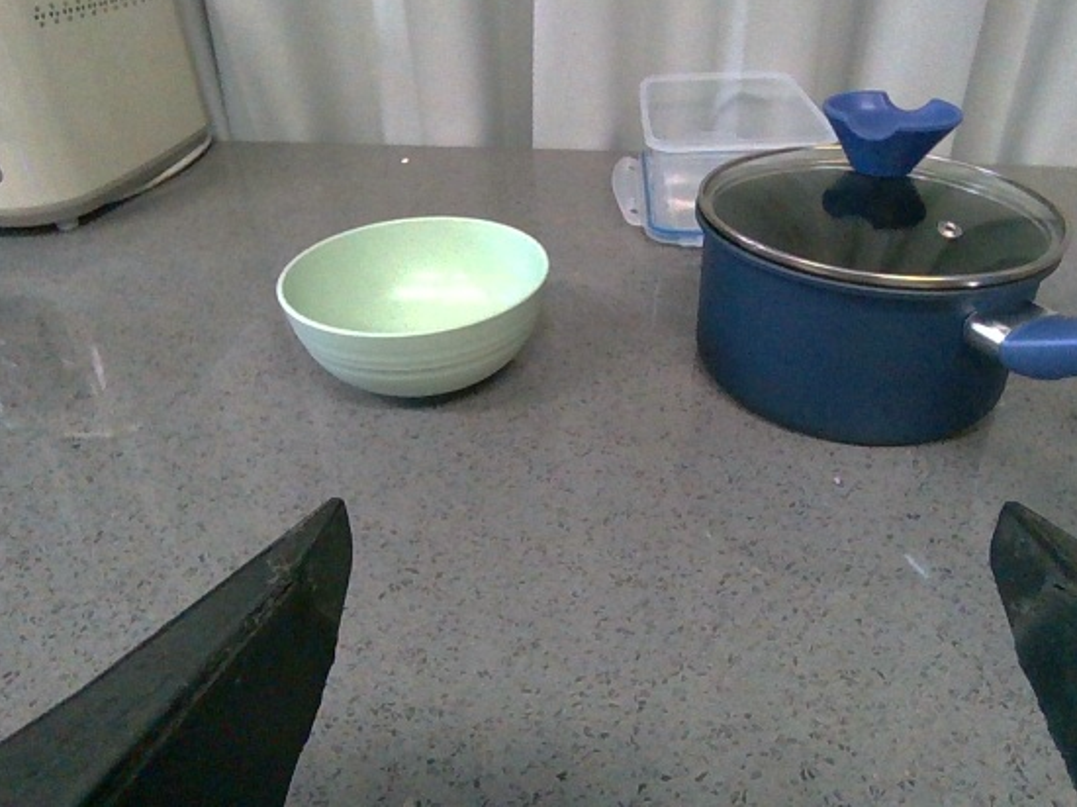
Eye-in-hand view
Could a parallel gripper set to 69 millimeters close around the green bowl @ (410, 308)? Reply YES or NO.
NO.
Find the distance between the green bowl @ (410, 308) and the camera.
43.9 centimeters.
